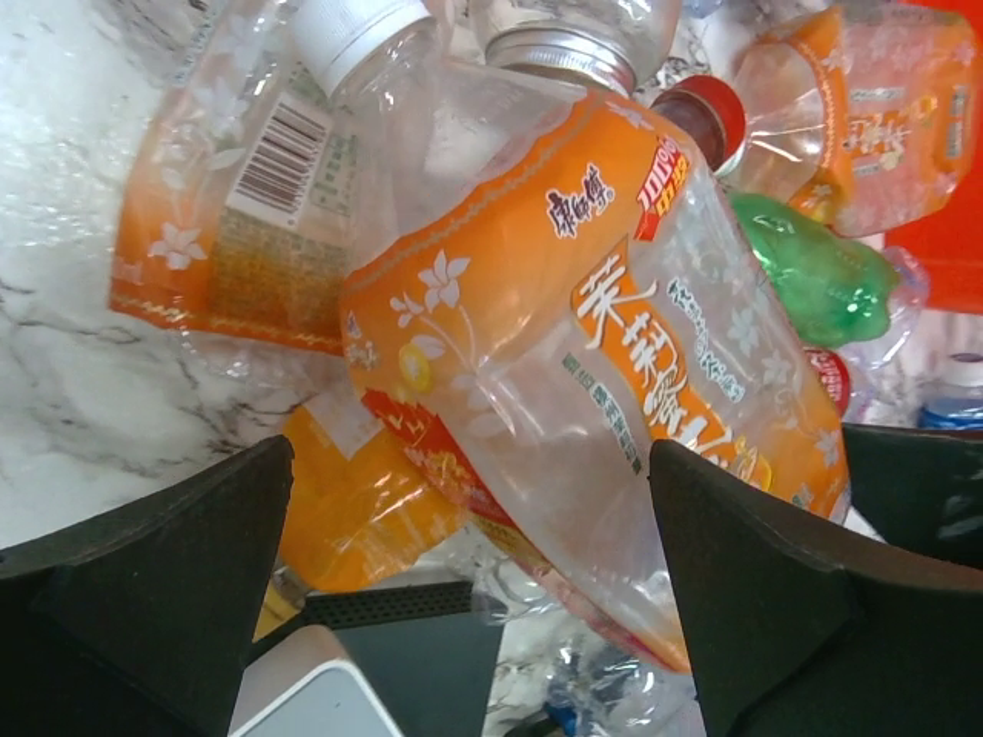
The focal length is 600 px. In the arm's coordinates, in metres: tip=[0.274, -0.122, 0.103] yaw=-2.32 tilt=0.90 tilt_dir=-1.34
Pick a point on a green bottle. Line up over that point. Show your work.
Green bottle: at (834, 283)
Spot straight below the gripper: (469, 452)
Offset right in the picture: about 0.238 m
Offset up in the picture: about 0.040 m
Picture right, in the arm's axes = (cos(yaw), sin(yaw)) = (cos(-2.32), sin(-2.32)) = (-0.681, -0.732)
Picture up, in the arm's axes = (-sin(yaw), cos(yaw)) = (0.732, -0.681)
Move = offset right * picture right + offset up * picture up = 0.238 * (-0.681, -0.732) + 0.040 * (0.732, -0.681) = (-0.133, -0.201) m
Target = tip + move = (0.274, -0.122) + (-0.133, -0.201) = (0.141, -0.323) m
Length of the move = sqrt((-0.133)^2 + (-0.201)^2) = 0.241 m
Lined up before the move (within 0.02 m)? 0.241 >= 0.02, so no
